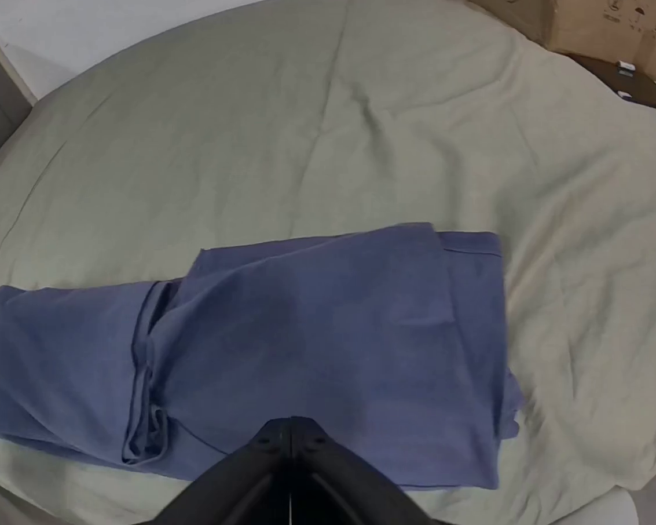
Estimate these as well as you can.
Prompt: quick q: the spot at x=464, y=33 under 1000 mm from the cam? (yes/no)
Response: Yes

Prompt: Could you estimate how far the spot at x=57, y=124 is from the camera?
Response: 544 mm

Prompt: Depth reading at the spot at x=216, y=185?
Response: 302 mm

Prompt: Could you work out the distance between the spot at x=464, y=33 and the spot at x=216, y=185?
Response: 514 mm

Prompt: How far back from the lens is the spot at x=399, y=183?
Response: 272 mm

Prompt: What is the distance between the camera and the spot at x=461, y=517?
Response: 138 mm

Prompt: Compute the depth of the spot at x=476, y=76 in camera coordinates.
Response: 369 mm

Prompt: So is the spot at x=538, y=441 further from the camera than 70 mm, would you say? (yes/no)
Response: Yes

